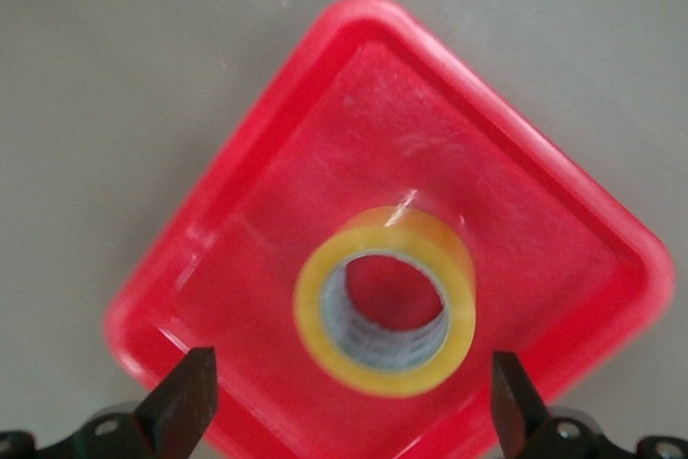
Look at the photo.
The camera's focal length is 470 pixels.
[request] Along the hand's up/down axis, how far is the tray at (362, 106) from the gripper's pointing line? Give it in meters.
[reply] Up by 0.098 m
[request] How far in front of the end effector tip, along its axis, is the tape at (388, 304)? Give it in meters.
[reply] 0.170 m
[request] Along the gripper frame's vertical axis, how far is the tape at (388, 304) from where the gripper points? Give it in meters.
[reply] Down by 0.042 m
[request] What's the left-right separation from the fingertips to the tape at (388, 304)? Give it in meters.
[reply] Right by 0.012 m
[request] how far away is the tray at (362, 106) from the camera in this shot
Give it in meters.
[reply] 0.308 m
